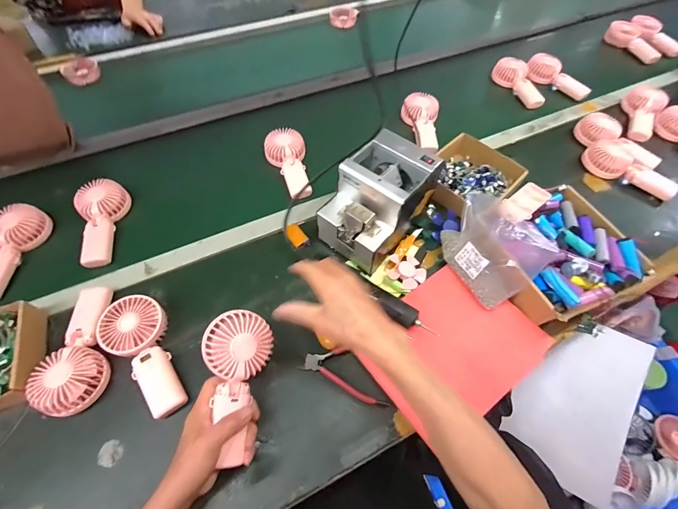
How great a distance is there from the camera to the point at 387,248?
0.560m

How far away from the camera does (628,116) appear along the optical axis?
30.97 inches

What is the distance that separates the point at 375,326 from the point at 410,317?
0.531ft

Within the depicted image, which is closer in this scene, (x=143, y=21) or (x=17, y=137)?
(x=143, y=21)

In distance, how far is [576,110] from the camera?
2.655 ft

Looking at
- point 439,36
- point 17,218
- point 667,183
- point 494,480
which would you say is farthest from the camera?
point 439,36

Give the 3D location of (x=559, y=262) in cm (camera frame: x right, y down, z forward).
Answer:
(35.5, 1.3, 52.6)

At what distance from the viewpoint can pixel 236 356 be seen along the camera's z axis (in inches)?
16.07

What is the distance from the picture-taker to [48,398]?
42.2 cm

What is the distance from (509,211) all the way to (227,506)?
0.600 meters

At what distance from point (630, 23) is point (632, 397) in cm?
105.6

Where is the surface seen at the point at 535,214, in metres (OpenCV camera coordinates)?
(0.337, -0.068, 0.559)

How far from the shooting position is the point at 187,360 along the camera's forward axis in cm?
48.7

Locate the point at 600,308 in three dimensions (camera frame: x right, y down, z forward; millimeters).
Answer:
(432, 90, 539)

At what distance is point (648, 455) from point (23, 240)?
126.0 cm

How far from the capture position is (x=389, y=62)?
93.5 cm

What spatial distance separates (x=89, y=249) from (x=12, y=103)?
3.140 ft

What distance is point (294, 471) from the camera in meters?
0.429

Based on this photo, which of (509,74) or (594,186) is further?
(509,74)

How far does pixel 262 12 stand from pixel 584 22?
3.515ft

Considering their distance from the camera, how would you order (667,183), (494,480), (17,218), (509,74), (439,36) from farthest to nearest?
(439,36)
(509,74)
(667,183)
(17,218)
(494,480)

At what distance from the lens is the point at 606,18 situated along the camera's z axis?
1.038 m

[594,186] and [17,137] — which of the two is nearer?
[594,186]
